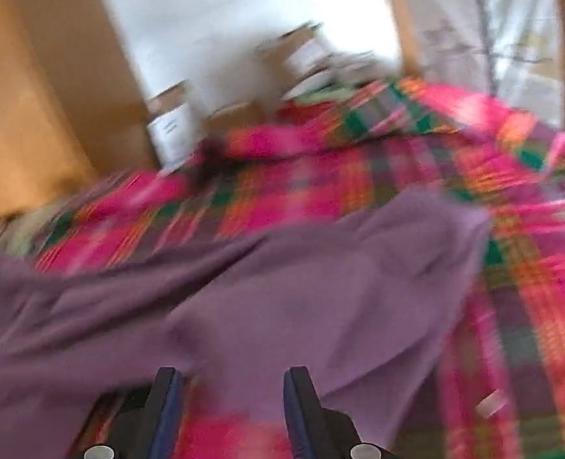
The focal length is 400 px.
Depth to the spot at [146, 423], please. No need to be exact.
8cm

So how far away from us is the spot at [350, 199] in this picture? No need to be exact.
42cm

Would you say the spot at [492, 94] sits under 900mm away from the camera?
no

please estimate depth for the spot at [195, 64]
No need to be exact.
139cm

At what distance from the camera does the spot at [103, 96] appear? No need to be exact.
116cm

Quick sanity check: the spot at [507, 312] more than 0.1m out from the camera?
yes

